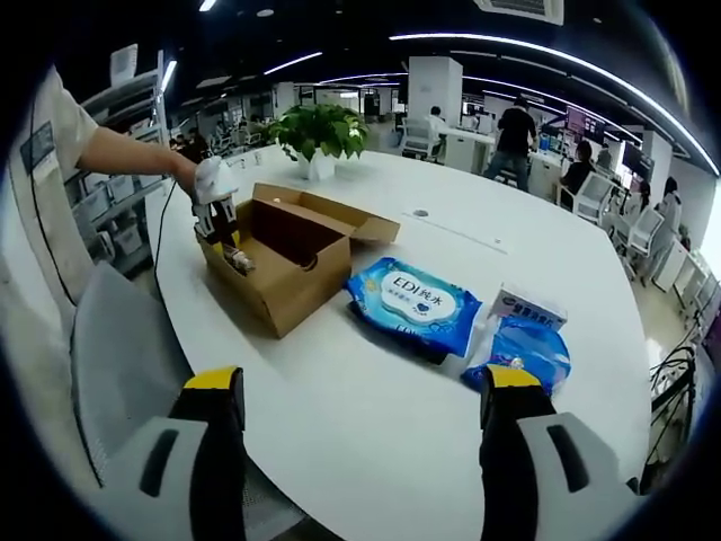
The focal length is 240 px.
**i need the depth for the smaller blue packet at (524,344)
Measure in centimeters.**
21.8

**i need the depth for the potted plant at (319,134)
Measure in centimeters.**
69.5

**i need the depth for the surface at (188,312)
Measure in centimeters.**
33.0

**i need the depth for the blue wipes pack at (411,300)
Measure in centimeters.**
30.7

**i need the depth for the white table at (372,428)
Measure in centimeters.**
20.9

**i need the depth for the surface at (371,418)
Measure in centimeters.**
21.9

